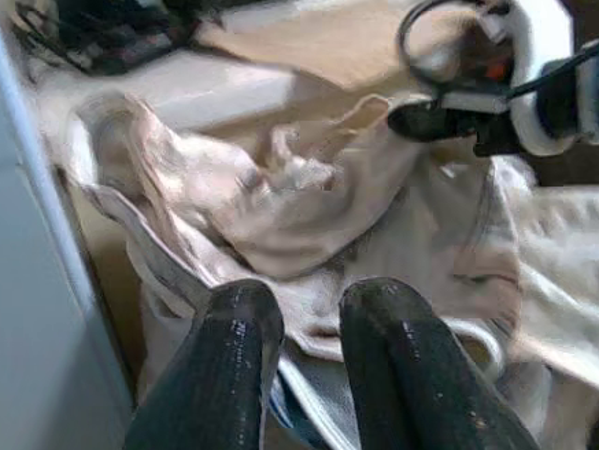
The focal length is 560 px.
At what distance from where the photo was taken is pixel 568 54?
1.163ft

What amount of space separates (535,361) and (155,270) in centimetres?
25.3

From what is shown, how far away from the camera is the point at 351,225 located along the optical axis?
447mm

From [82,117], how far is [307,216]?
0.636 ft

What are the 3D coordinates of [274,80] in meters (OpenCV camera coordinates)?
(-0.028, -0.158, 0.620)

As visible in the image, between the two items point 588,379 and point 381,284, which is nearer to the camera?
point 381,284

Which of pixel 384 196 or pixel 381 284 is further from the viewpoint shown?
pixel 384 196

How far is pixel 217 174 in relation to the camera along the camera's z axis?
462 millimetres

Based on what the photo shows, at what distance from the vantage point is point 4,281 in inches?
13.23

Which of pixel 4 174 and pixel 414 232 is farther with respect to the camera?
pixel 414 232

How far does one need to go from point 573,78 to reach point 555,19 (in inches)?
1.98

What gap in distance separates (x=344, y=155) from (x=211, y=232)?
12.7 cm

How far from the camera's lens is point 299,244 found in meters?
0.451

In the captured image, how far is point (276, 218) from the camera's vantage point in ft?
1.502

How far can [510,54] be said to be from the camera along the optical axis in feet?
1.177

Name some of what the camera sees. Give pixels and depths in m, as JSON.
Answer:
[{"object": "cream garment", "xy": [299, 191], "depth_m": 0.462}]

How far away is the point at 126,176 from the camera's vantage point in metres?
0.416

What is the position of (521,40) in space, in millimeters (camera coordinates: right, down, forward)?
(132, -110, 348)
